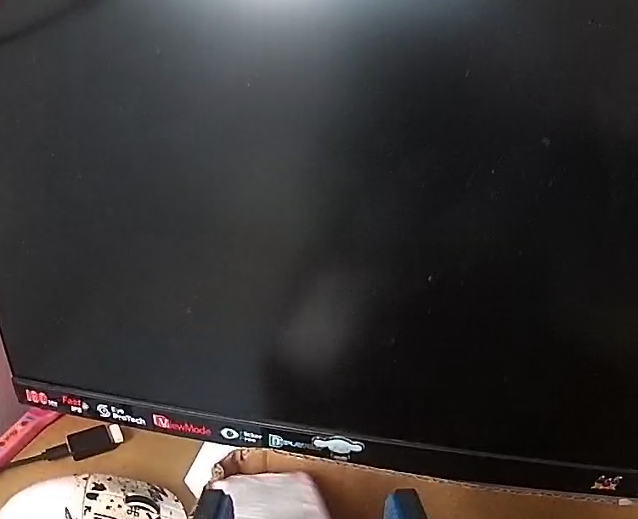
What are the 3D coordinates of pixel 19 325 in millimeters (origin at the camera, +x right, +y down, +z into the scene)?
(-145, 26, 223)

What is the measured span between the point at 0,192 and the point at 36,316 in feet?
0.20

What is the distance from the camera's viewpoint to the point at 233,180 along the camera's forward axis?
0.18 m

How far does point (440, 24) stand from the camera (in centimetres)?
14.8

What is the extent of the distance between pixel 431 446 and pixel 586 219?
11.5 centimetres

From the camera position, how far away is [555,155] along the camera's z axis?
15.8 cm

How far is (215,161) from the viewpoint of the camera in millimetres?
178

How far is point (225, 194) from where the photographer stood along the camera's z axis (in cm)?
18.2

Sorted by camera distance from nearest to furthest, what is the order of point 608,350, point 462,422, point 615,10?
point 615,10 < point 608,350 < point 462,422

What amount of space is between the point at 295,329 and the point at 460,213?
7.6cm

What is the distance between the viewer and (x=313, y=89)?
16.3 centimetres

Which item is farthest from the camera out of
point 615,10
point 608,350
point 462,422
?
point 462,422

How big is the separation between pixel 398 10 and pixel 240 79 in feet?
0.18

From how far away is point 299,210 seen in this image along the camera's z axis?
0.18 meters

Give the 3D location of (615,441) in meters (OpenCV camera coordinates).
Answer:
(0.133, 0.074, 0.196)

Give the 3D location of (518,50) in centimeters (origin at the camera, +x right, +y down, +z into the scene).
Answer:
(6.1, -6.8, 14.7)

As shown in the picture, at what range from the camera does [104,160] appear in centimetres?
18.3

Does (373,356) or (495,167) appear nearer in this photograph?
(495,167)

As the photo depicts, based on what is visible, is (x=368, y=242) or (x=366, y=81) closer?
(x=366, y=81)

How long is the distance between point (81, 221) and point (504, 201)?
0.516 ft

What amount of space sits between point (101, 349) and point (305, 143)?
130 millimetres

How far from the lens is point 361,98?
162 mm
